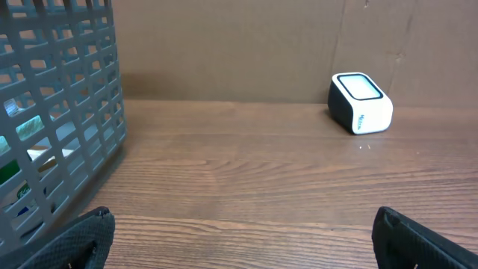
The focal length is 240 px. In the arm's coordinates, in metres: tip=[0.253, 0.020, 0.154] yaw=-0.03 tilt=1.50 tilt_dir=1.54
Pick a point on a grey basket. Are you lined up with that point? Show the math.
Grey basket: at (60, 78)
Going straight down, the gripper lands: below the image
Gap right in the image ≈ -0.175 m
Gap up in the image ≈ 0.166 m
Image right, in the arm's axes = (cos(yaw), sin(yaw)) = (cos(-0.03), sin(-0.03)) = (1.000, -0.030)
Image up, in the arm's axes = (-sin(yaw), cos(yaw)) = (0.030, 1.000)
Move = gap right · image right + gap up · image up = -0.175 · (1.000, -0.030) + 0.166 · (0.030, 1.000) = (-0.170, 0.171) m
Goal = tip + move = (0.253, 0.020) + (-0.170, 0.171) = (0.083, 0.191) m
Length of the move = √((-0.170)² + 0.171²) = 0.241 m
Lined up (within 0.02 m)? 0.241 ≥ 0.02, so no
